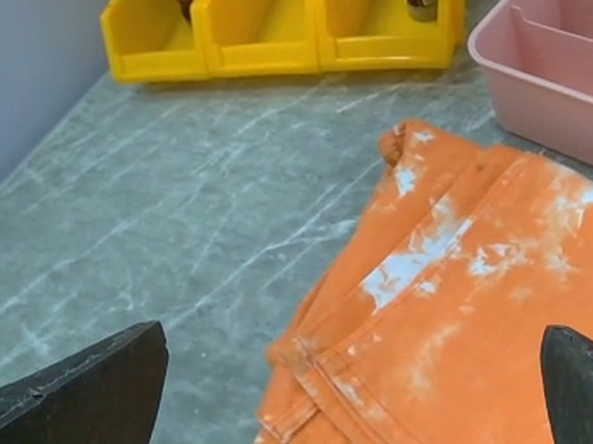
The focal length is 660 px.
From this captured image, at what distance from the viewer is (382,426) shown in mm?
393

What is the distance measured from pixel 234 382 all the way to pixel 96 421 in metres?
0.385

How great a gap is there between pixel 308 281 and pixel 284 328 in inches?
1.64

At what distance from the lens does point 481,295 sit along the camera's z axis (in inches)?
16.54

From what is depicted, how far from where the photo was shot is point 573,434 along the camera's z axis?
11.7 centimetres

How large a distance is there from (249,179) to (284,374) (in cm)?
22.7

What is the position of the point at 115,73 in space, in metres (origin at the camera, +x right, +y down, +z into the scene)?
(-0.186, -0.154, 0.721)

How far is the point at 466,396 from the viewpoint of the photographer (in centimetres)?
38.6

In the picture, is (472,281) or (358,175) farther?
(358,175)

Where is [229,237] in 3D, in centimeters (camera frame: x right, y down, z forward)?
(-5.6, 1.4, 57.5)

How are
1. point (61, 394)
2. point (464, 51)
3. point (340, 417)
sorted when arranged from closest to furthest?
point (61, 394) → point (340, 417) → point (464, 51)

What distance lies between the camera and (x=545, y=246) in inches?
16.46

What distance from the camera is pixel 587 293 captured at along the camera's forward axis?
0.383 meters

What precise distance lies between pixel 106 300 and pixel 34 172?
0.718 feet

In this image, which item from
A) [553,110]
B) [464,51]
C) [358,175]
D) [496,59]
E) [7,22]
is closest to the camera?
[553,110]

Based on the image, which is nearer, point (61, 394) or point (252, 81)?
point (61, 394)

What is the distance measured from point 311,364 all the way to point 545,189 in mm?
196

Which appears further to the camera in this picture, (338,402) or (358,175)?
(358,175)

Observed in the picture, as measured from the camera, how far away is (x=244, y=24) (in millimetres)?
696

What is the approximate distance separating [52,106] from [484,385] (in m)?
0.623

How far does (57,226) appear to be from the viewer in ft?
2.199

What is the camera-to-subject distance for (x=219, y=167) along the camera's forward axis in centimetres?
63.1

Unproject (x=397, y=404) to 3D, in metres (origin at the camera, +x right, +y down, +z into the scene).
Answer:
(0.062, 0.112, 0.398)
